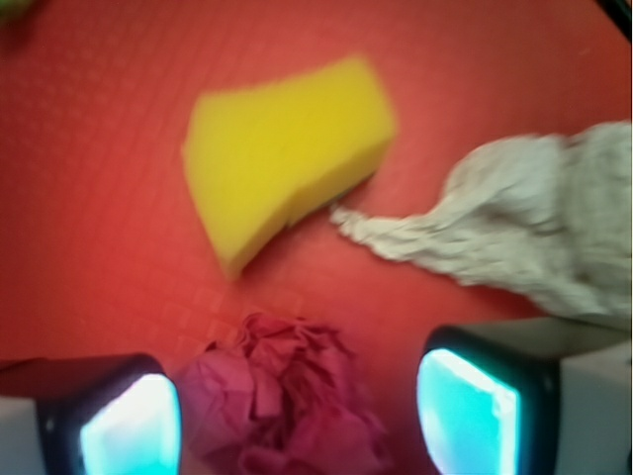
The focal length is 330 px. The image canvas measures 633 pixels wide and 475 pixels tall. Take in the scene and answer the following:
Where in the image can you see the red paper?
(282, 401)

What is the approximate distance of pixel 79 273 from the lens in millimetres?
108

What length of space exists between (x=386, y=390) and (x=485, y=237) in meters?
0.056

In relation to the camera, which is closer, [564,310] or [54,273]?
[564,310]

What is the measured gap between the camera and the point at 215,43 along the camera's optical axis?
118 millimetres

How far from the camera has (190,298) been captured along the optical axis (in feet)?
0.345

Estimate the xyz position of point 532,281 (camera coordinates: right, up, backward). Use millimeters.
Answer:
(67, -11, -90)

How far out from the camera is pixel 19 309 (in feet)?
0.353

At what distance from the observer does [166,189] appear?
0.111m

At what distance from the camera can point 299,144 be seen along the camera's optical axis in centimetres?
7.7

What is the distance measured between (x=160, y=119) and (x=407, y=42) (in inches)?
3.69

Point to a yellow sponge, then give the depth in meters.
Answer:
[287,158], 0.077 meters

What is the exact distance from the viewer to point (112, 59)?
119 millimetres

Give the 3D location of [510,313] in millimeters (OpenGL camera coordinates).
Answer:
(66, -22, -100)

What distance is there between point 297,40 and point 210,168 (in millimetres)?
73

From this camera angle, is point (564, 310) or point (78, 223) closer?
point (564, 310)

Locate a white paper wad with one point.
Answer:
(534,233)

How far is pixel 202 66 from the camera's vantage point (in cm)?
11.7

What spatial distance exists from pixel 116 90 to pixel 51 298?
0.079m
